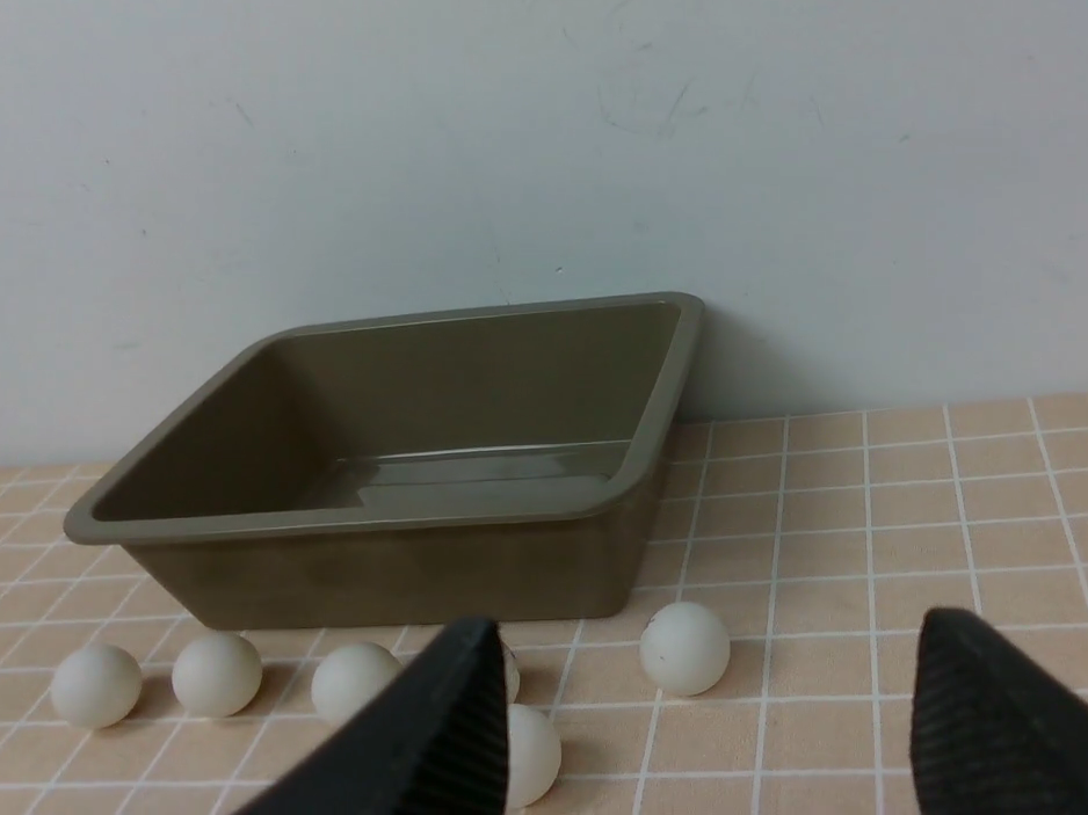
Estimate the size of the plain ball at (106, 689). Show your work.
Physical size: about 4.0 cm
Edge pixels: (54, 672), (137, 700)
Size in the image = sqrt((137 - 54)^2 + (700 - 672)^2) = 88 px
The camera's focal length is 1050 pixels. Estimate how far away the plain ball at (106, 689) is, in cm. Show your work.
Depth = focal length * physical size / size in the image = 1050 * 4.0 / 88 = 47.7 cm
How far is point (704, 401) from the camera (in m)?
0.681
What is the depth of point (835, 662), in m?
0.471
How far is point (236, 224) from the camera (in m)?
0.672
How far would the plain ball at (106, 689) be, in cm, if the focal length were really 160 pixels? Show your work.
Depth = focal length * physical size / size in the image = 160 * 4.0 / 88 = 7.3 cm
